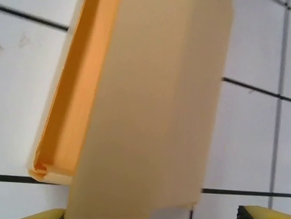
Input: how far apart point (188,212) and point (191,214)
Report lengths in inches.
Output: About 0.1 in.
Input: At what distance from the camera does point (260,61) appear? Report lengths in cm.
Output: About 30.6 cm from the camera.
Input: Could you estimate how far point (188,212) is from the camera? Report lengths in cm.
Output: 25.5 cm, roughly.
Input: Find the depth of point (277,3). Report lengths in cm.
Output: Somewhere near 32.3 cm.
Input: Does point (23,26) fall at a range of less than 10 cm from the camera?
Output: No
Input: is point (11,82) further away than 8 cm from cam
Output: Yes
